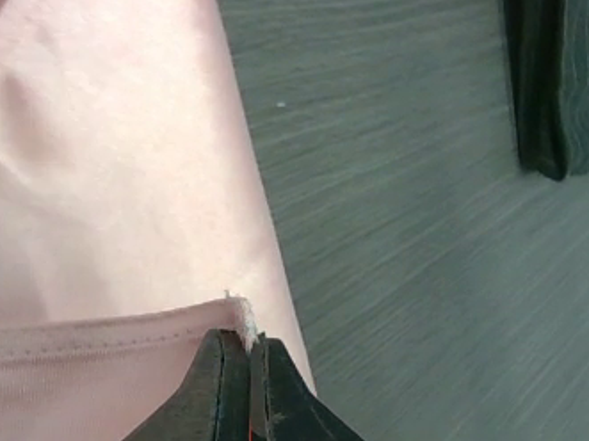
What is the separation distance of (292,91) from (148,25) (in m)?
0.067

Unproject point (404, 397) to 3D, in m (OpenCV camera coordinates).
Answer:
(0.048, 0.077, 0.303)

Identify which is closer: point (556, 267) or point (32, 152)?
point (32, 152)

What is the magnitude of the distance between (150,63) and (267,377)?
12.2 cm

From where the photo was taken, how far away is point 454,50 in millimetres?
350

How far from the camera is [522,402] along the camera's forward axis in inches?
15.51

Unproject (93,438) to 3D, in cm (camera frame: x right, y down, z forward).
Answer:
(-4.3, 4.6, 14.4)

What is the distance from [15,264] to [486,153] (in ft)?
0.881

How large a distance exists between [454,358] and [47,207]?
0.225 metres

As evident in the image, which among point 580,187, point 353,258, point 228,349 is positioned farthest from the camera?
point 580,187

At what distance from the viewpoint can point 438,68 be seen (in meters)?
0.339

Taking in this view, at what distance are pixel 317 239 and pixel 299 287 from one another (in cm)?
2.1

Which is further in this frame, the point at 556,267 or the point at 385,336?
the point at 556,267

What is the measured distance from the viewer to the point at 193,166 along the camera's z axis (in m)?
0.214

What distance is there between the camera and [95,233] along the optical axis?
18.7 cm

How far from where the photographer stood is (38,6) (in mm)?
179

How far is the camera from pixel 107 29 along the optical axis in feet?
0.638

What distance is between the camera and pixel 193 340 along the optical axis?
0.478 feet

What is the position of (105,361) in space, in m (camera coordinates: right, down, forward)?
(-0.040, 0.030, 0.144)

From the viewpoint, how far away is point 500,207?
1.258ft

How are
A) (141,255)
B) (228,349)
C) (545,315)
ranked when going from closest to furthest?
1. (228,349)
2. (141,255)
3. (545,315)

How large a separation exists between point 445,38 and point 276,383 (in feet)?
0.890

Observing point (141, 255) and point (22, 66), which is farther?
point (141, 255)
